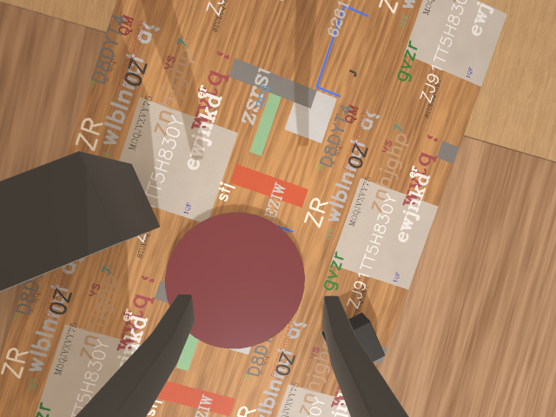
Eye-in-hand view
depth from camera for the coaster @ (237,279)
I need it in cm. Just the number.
20.4
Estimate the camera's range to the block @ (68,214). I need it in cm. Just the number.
13.6
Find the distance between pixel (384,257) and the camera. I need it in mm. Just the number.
218
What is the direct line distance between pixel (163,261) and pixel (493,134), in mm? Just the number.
1129
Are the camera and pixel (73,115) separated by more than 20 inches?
nope
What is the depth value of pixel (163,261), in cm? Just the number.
20.2
